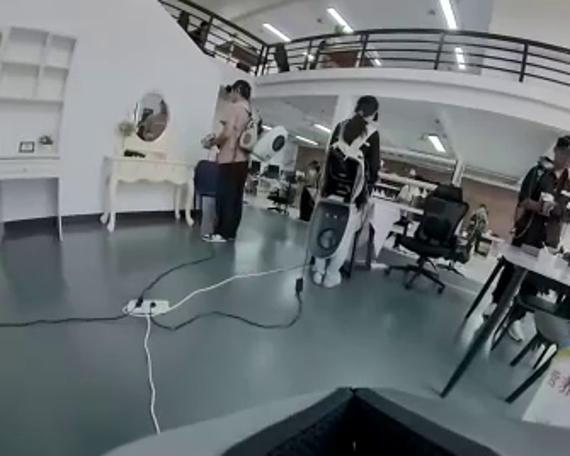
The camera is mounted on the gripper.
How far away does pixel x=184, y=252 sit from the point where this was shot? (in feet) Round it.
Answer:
Its depth is about 8 feet.
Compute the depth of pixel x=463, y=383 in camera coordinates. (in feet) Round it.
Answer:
Somewhere near 3 feet.
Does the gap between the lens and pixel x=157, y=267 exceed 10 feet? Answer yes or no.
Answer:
no
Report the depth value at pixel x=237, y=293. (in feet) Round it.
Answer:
6 feet.
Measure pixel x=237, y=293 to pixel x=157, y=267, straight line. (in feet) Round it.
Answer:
About 2 feet, straight-line.
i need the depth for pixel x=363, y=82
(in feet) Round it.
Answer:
It's roughly 13 feet from the lens.
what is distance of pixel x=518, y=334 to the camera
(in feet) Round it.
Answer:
Depth: 5 feet.
